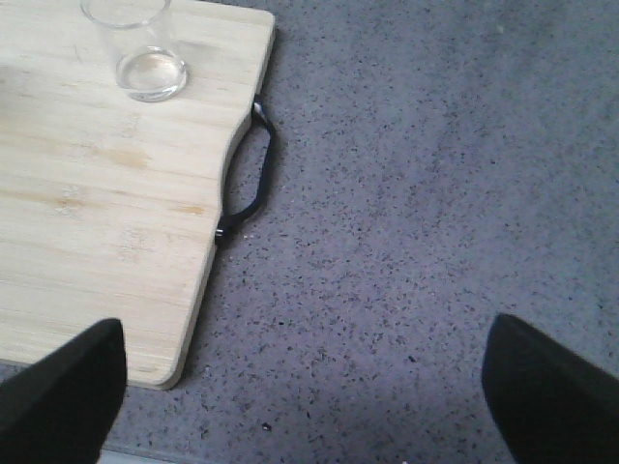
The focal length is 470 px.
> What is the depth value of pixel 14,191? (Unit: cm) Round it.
Approximately 27 centimetres.
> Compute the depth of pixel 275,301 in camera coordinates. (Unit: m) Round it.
I'd estimate 0.26 metres.
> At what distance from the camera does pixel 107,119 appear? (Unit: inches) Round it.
The depth is 12 inches.
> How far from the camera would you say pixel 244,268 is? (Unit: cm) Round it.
27 centimetres, roughly.
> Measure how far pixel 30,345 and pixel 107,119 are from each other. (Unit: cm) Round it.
Somewhere around 14 centimetres.
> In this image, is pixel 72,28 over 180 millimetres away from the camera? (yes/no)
Yes
